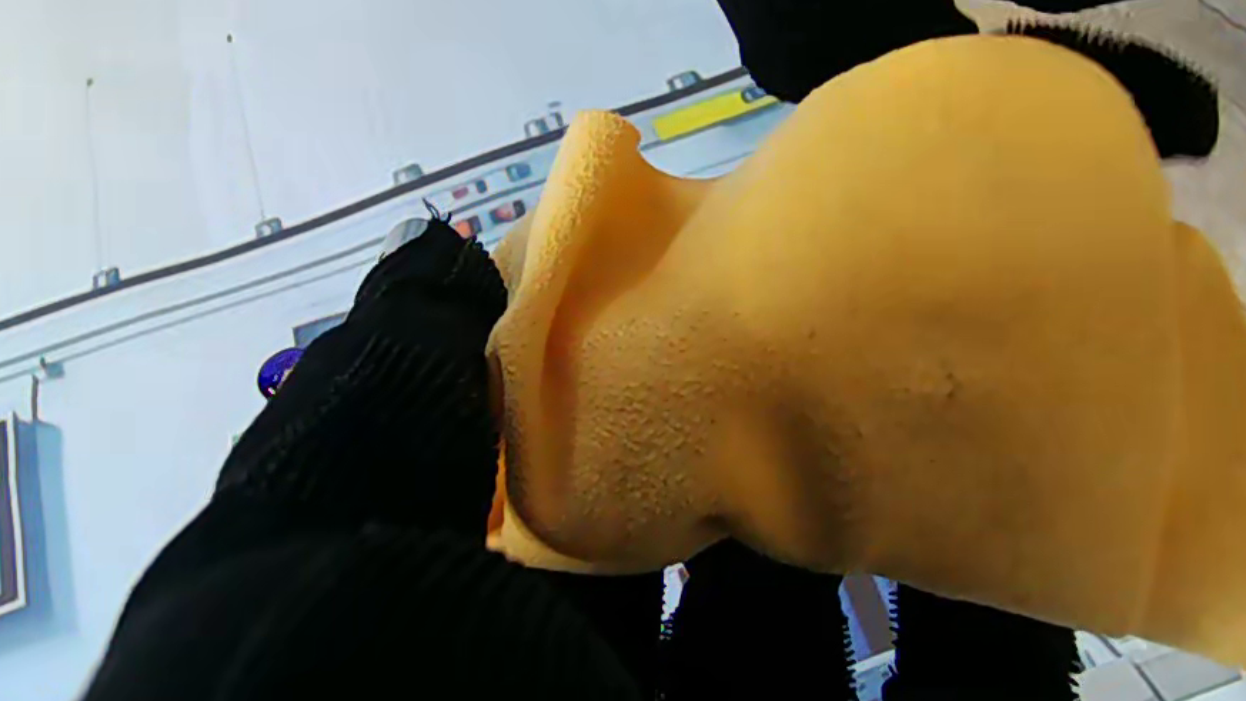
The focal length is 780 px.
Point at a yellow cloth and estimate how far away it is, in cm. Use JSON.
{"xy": [881, 356], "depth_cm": 7.8}
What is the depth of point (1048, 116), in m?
0.076
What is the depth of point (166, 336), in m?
0.478
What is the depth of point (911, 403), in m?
0.078
